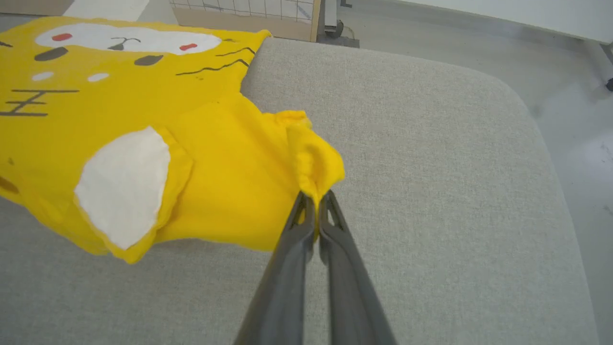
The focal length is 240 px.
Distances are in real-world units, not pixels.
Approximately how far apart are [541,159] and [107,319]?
47.6cm

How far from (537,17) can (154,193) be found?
51.28 inches

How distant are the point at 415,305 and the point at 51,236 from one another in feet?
1.031

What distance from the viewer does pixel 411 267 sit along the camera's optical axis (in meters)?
0.211

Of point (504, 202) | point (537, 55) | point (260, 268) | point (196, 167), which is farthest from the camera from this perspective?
point (537, 55)

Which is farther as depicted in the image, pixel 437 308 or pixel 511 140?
pixel 511 140

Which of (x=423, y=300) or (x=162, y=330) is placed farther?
(x=423, y=300)

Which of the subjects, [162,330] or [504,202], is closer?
[162,330]

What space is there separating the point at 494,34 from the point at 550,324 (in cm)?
114.9

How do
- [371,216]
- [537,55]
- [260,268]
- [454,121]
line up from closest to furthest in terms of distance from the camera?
[260,268] < [371,216] < [454,121] < [537,55]

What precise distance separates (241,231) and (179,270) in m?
0.083

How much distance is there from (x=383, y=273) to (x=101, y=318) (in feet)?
0.741

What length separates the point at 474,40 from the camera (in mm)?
927

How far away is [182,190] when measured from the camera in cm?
15.4

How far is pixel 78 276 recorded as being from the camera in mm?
178

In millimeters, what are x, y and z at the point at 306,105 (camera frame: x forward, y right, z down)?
(264, 0, -73)

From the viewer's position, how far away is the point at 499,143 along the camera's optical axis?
0.925 feet

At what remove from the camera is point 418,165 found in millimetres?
249

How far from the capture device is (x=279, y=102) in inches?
10.36

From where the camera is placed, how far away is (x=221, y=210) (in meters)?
0.150

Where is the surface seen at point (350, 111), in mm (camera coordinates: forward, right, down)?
(266, 49, -67)

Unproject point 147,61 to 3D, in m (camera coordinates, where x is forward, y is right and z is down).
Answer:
(0.252, -0.174, -0.120)

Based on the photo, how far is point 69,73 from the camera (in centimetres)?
23.2
